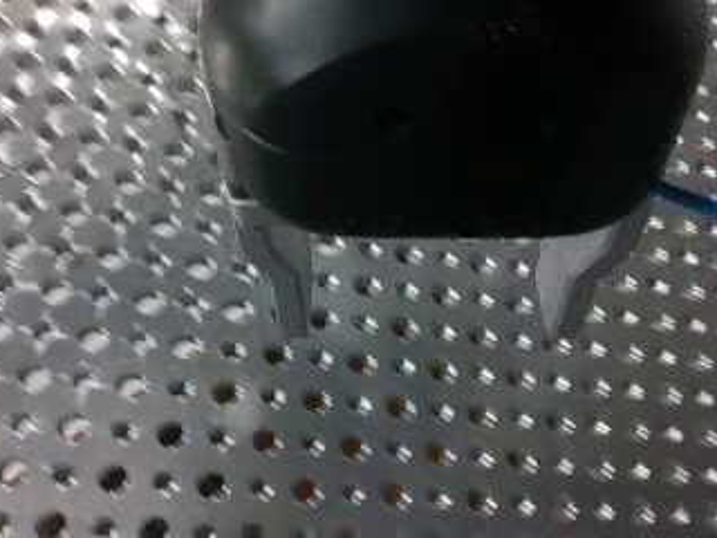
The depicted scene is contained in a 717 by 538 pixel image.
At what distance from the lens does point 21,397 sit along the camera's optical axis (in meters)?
0.206

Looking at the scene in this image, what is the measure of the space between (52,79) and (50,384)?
0.364ft

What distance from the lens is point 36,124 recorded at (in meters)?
0.241

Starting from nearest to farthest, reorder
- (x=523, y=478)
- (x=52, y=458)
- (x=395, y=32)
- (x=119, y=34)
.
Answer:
(x=395, y=32)
(x=52, y=458)
(x=523, y=478)
(x=119, y=34)

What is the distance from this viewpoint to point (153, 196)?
0.781ft

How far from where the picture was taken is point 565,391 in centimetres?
23.8

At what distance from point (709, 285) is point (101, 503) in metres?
0.231

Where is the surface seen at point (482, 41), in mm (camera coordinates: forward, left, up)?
(70, -13, 23)

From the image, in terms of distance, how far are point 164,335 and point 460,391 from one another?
100 mm

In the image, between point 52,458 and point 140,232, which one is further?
point 140,232

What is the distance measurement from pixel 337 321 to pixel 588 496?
0.103 metres

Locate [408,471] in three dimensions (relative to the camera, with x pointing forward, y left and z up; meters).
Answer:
(0.217, -0.016, -0.065)

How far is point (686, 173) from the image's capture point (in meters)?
0.284

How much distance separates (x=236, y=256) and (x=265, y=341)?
32 mm

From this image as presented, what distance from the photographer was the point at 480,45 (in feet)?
0.232

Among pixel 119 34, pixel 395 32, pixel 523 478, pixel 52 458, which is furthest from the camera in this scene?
pixel 119 34

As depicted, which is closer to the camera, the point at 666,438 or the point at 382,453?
the point at 382,453

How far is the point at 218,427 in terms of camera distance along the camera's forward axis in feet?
0.696

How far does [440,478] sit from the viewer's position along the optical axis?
0.218 meters

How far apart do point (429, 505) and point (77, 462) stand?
4.23 inches

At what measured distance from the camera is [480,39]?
70 mm

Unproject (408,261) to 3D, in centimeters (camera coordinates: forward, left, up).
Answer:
(24.5, -1.8, 0.3)

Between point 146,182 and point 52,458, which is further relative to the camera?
point 146,182
